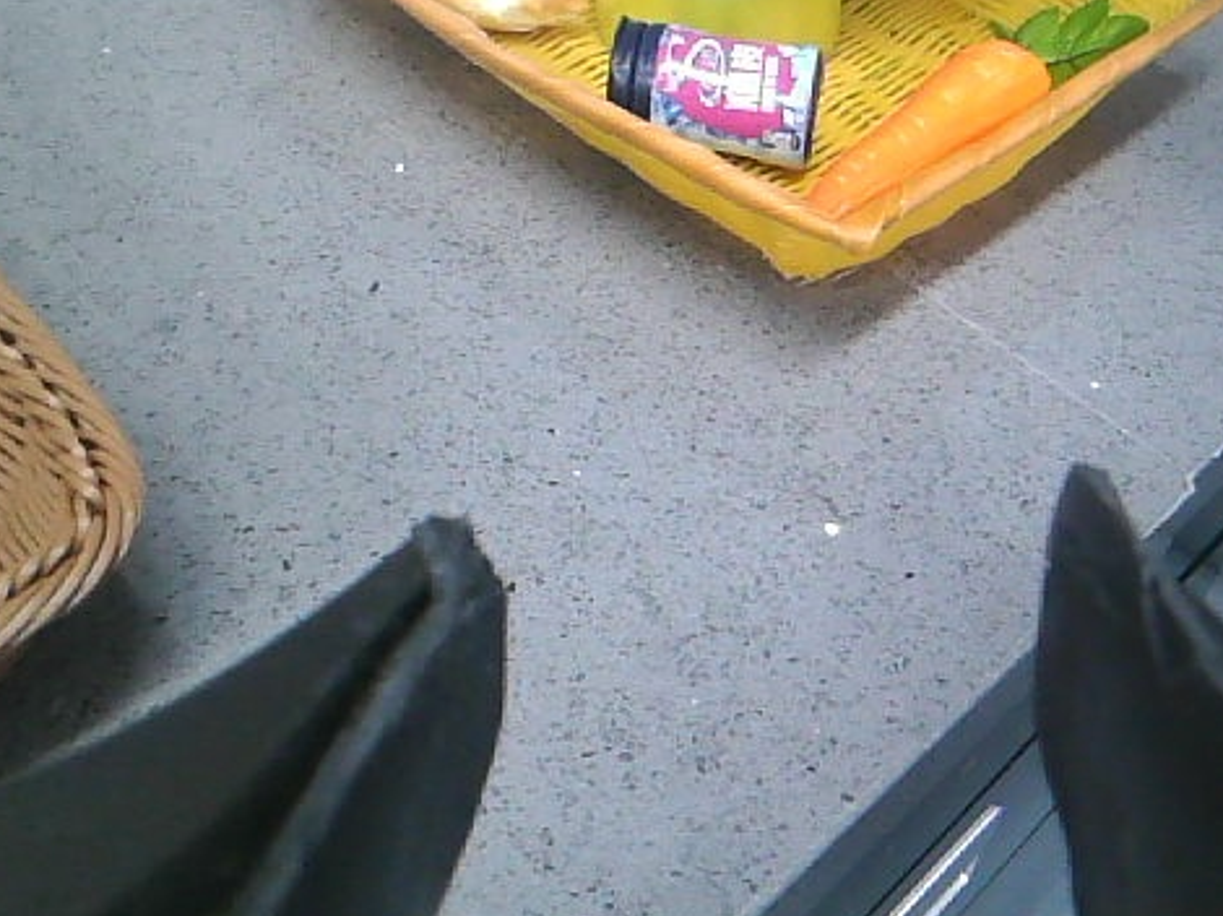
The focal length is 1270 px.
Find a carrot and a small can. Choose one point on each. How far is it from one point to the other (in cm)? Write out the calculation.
Carrot: at (997, 76), depth ≈ 50.2 cm
Small can: at (737, 94), depth ≈ 47.4 cm
Offset in the image plane ≈ 10.2 cm
Depth offset = 50.2 - 47.4 = 2.8 cm
Total distance = √(offset in the image plane² + depth offset²) = √(10.2² + 2.8²) = 10.6 cm
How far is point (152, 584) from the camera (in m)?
0.349
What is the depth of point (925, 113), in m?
0.487
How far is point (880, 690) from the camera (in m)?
0.349
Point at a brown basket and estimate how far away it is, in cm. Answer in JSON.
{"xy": [55, 490], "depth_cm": 30.0}
